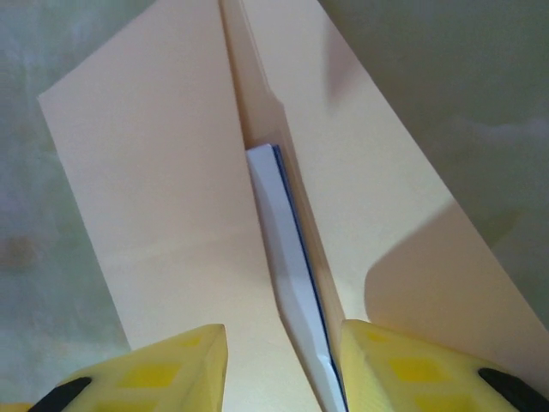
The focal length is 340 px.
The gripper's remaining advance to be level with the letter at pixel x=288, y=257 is 2.3 centimetres.
